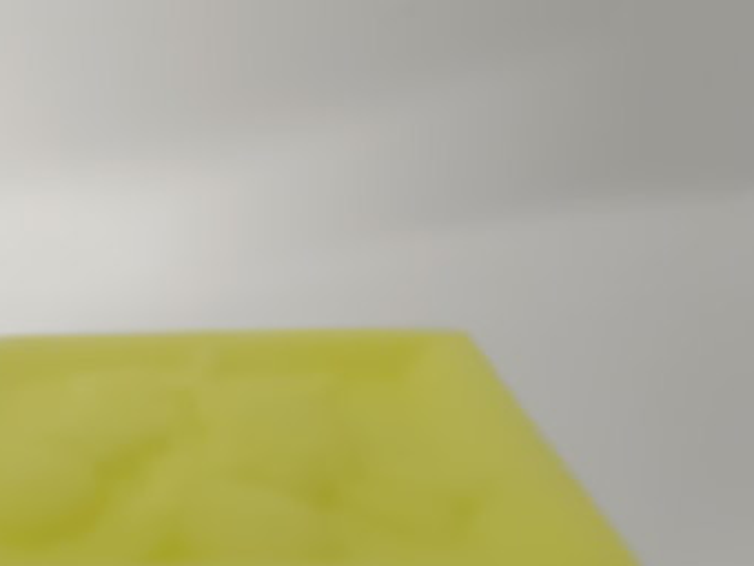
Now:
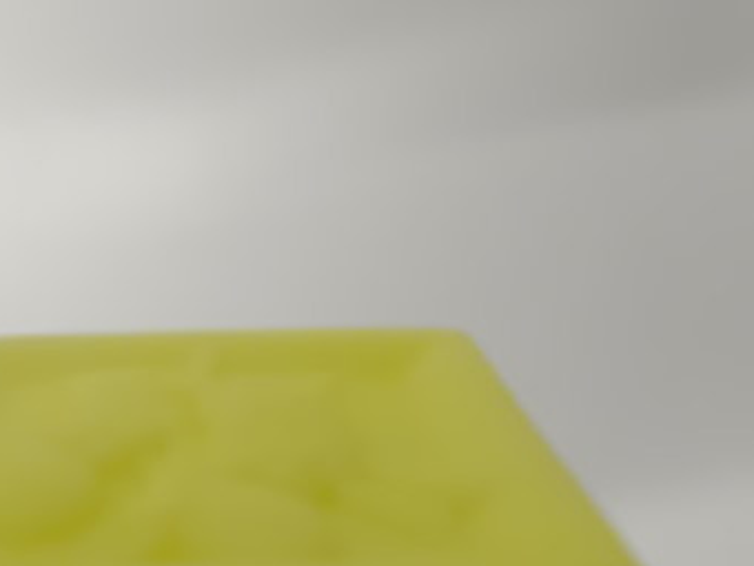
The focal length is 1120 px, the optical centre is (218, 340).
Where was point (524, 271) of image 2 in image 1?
[592, 334]
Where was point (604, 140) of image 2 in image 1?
[695, 173]
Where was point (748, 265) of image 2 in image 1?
out of view
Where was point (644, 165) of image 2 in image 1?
[744, 203]
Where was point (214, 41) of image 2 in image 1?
[207, 50]
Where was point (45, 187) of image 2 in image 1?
out of view
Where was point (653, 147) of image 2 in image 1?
out of view
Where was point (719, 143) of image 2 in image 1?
out of view
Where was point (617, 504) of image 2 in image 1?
out of view
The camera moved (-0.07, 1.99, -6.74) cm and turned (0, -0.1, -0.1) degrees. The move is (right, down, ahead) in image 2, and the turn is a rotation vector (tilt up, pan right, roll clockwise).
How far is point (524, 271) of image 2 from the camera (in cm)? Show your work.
In image 1: (592, 334)
Lens distortion: small
Without the rotation = (592, 334) rotated by (0, 0.1, 0.1) degrees = (594, 335)
Parallax in x = 594 − 524 = 70 px
Pixels from centre = 594 − 218 = 376 px
Depth = (focal length × move right − pixels from centre × move ahead) / parallax = (1120 × (-0.07) − 376 × (-6.74)) / 70 = (-78.4 − (-2534.24)) / 70 = 2455.84 / 70 = 35.1 cm
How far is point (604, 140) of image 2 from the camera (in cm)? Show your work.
In image 1: (695, 173)
Lens distortion: small
Without the rotation = (695, 173) rotated by (0, 0.1, 0.1) degrees = (698, 174)
Parallax in x = 698 − 604 = 94 px
Pixels from centre = 698 − 218 = 480 px
Depth = (focal length × move right − pixels from centre × move ahead) / parallax = (1120 × (-0.07) − 480 × (-6.74)) / 94 = (-78.4 − (-3235.2)) / 94 = 3156.8 / 94 = 33.6 cm
